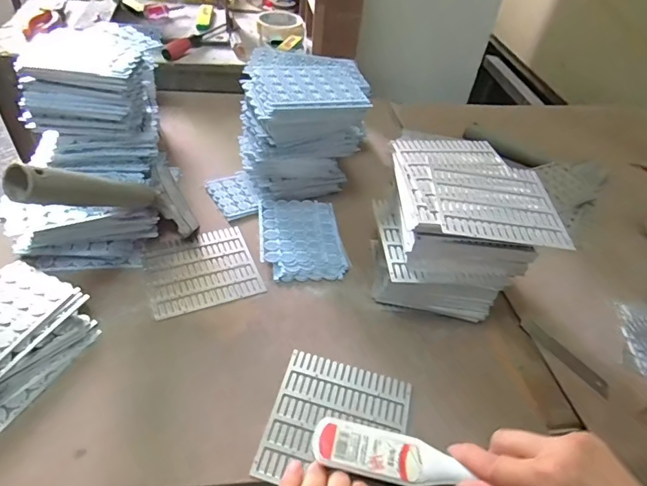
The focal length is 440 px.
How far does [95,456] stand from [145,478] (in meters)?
0.044

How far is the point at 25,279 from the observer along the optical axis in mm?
388

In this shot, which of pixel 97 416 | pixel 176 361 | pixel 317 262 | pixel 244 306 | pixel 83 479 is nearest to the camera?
pixel 83 479

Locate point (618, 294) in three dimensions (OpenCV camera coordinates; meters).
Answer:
(0.332, 0.058, 0.496)

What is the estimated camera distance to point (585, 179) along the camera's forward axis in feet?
2.087

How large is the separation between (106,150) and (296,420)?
366 mm

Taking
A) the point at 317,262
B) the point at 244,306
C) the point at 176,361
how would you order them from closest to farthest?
the point at 176,361, the point at 244,306, the point at 317,262

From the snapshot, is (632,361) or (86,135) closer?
(632,361)

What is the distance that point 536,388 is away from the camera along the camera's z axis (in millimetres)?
405

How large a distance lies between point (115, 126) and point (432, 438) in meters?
0.447

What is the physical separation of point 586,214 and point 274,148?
426mm

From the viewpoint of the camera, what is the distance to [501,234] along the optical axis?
36.2cm

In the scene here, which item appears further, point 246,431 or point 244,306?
point 244,306

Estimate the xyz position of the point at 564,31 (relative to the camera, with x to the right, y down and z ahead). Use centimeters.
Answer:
(61.5, -54.0, 113.3)

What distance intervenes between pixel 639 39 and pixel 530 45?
0.423m

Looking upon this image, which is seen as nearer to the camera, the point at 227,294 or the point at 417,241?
the point at 417,241

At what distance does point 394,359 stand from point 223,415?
160 millimetres

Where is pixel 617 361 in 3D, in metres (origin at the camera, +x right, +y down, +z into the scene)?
(0.287, 0.116, 0.431)

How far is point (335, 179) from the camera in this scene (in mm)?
566

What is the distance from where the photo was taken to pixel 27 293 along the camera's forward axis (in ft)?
1.237

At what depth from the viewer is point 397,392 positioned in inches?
15.04

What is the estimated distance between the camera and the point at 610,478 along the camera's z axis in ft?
0.883

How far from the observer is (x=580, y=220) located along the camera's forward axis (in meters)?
0.579
